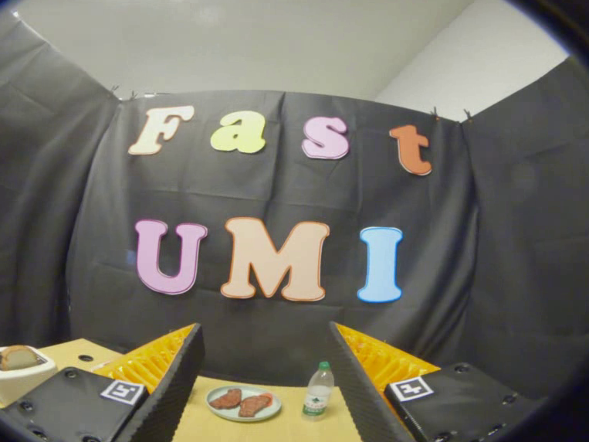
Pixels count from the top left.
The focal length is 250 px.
<question>depth of the small round plate at (243, 403)
A) 0.510 meters
B) 0.817 meters</question>
<answer>A</answer>
<question>depth of the spot at pixel (185, 162)
A) 8.411 meters
B) 4.045 meters
C) 0.936 meters
D) 1.946 meters</question>
<answer>C</answer>
<question>depth of the spot at pixel (117, 102)
A) 1.050 meters
B) 0.665 meters
C) 0.421 meters</question>
<answer>A</answer>
<question>depth of the spot at pixel (72, 151)
A) 0.202 meters
B) 0.101 meters
C) 0.807 meters
D) 0.404 meters</question>
<answer>C</answer>
<question>depth of the spot at pixel (279, 392)
A) 0.926 meters
B) 0.638 meters</question>
<answer>B</answer>
<question>depth of the spot at pixel (458, 136)
A) 1.393 meters
B) 0.985 meters
C) 1.969 meters</question>
<answer>B</answer>
